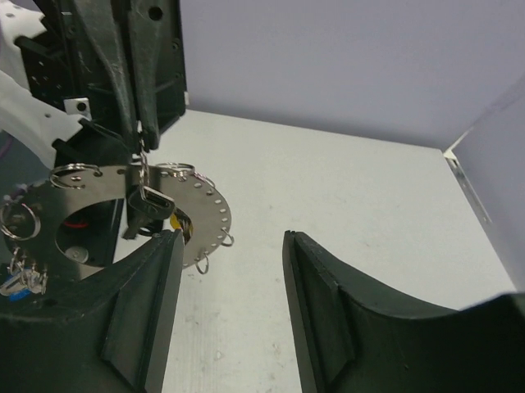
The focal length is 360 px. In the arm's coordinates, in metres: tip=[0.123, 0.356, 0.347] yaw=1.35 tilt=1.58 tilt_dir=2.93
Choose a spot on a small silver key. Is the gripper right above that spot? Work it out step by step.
Small silver key: pixel (153, 209)
Where the gripper would land: below the picture
Error right in the picture ~ -0.036 m
Error up in the picture ~ 0.032 m
Picture right, in the arm's axes = (cos(yaw), sin(yaw)) = (cos(1.35), sin(1.35)) = (0.219, 0.976)
Picture up, in the arm's axes = (-sin(yaw), cos(yaw)) = (-0.976, 0.219)
Move = error right * picture right + error up * picture up = -0.036 * (0.219, 0.976) + 0.032 * (-0.976, 0.219) = (-0.039, -0.028) m
Goal = tip + move = (0.123, 0.356) + (-0.039, -0.028) = (0.084, 0.328) m
Length of the move = sqrt((-0.039)**2 + (-0.028)**2) = 0.048 m
Lined up (within 0.02 m)? 0.048 >= 0.02, so no
